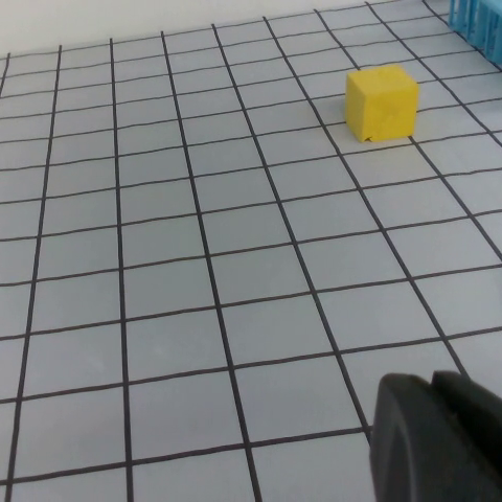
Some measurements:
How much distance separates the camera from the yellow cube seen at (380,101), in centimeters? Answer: roughly 42.3 centimeters
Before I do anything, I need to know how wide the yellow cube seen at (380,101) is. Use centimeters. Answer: roughly 4.9 centimeters
